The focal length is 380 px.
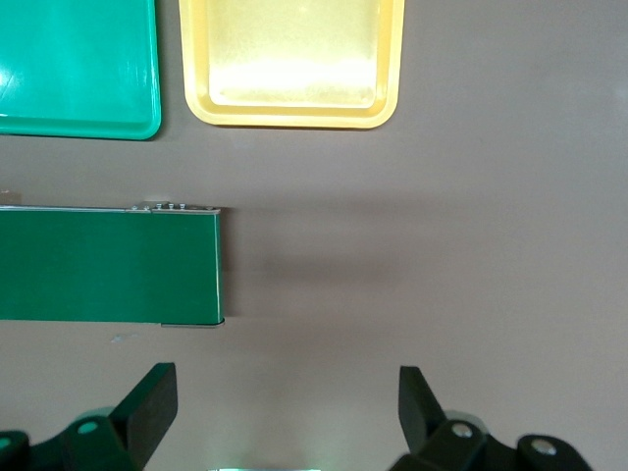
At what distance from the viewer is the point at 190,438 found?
63.6cm

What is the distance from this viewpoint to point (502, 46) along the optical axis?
1.586 ft

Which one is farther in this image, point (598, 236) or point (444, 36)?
point (598, 236)

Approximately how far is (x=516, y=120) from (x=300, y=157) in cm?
29.5

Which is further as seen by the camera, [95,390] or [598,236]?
[95,390]

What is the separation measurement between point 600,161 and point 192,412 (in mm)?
725

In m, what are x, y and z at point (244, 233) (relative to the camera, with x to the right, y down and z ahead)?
(-0.102, -0.006, 0.543)

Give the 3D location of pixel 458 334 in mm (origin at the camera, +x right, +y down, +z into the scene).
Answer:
(222, 152, 591)

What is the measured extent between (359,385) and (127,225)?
422 millimetres

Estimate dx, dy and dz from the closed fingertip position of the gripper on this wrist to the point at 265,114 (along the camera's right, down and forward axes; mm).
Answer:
(-55, -217, 321)

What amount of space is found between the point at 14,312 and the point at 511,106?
2.332 ft

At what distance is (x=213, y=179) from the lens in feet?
1.71

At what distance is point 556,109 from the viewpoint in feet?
1.66

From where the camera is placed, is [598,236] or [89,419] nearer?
[89,419]

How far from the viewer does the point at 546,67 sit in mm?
491

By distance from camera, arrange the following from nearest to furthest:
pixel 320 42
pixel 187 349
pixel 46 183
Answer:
pixel 320 42 < pixel 46 183 < pixel 187 349

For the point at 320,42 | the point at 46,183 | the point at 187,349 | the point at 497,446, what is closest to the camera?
the point at 497,446

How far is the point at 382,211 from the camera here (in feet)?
1.76

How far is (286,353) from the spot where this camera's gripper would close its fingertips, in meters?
0.45

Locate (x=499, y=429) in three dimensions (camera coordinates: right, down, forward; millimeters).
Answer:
(312, 327, 640)

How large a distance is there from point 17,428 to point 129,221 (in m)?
0.46

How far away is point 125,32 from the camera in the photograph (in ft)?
1.55

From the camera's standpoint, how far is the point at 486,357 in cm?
60.3

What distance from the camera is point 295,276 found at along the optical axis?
0.56 meters

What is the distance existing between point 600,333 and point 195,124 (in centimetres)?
68.6

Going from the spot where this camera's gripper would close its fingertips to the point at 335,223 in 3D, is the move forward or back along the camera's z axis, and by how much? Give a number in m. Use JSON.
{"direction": "forward", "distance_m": 0.377}

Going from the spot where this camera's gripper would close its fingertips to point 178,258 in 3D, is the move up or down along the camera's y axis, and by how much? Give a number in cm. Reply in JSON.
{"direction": "up", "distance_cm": 3.2}
